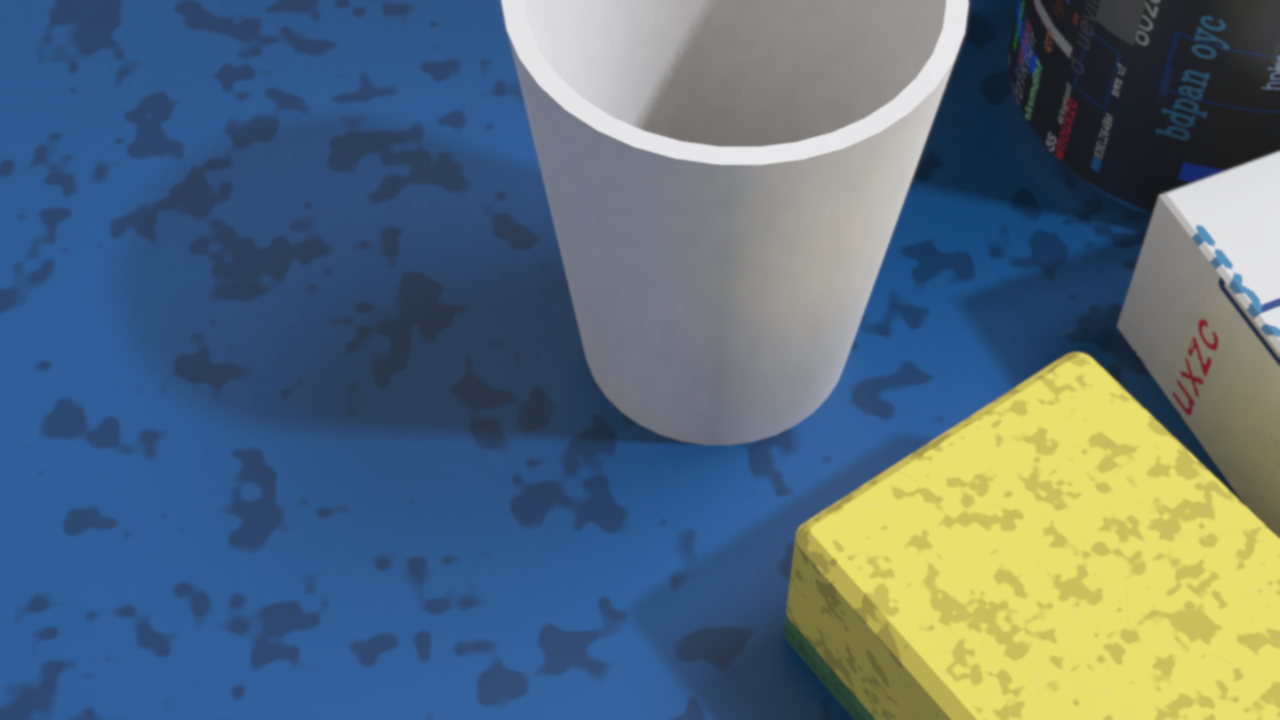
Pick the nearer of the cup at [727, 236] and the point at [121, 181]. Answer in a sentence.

The cup at [727, 236] is closer to the camera.

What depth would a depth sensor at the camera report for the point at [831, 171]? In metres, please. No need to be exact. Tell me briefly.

Looks like 0.28 metres.

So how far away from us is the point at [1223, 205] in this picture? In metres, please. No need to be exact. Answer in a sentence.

I'd say 0.33 metres.

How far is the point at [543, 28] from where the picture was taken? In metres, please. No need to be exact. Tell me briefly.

Around 0.31 metres.

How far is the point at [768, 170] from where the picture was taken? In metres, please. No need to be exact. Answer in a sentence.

It's roughly 0.27 metres from the lens.

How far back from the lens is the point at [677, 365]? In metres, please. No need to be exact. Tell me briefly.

Roughly 0.32 metres.

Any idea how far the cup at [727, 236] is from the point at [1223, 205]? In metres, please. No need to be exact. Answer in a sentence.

The distance is about 0.09 metres.

